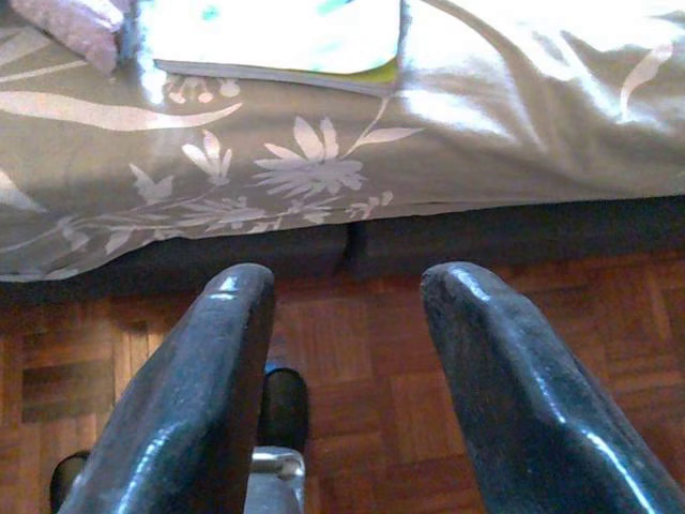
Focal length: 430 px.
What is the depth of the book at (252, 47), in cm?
26.1
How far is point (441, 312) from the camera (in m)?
0.093
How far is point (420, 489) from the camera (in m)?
0.681
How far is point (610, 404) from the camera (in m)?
0.058
